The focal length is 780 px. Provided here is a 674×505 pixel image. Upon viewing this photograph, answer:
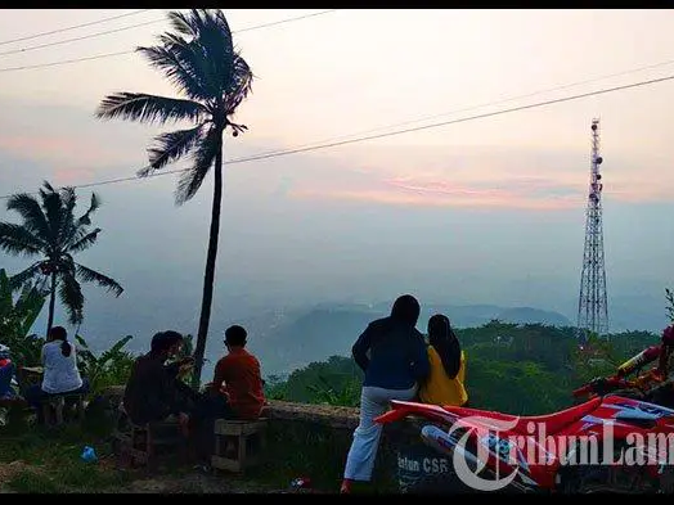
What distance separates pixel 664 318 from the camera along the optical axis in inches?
262

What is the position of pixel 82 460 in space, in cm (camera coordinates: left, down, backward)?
(225, 185, -703)

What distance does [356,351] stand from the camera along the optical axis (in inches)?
219

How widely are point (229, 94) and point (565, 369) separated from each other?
93.0ft

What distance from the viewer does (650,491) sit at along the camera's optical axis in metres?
4.54

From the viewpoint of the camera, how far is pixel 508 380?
117 ft

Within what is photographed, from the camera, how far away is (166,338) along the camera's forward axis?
6592 millimetres

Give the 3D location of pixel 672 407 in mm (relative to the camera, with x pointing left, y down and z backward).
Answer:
(-1986, 923, -4527)

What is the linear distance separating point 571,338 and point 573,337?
1.56 ft

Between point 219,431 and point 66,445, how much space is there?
6.89ft

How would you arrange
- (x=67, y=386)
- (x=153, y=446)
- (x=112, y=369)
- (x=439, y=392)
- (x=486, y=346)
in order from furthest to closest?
(x=486, y=346) > (x=112, y=369) > (x=67, y=386) > (x=153, y=446) > (x=439, y=392)

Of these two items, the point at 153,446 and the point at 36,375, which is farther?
the point at 36,375

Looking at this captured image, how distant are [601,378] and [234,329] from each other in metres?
2.97

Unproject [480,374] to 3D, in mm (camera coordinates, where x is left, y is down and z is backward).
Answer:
(-6685, 5695, -36001)

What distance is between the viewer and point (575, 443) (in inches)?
177

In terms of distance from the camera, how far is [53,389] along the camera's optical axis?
26.2 feet

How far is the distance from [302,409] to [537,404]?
28242mm

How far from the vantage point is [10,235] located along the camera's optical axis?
27.8 metres

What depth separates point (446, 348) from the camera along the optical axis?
18.4 feet

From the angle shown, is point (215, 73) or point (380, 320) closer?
point (380, 320)

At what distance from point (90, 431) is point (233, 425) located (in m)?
2.40

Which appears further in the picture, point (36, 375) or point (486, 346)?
point (486, 346)

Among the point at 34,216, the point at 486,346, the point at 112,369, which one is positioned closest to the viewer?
the point at 112,369
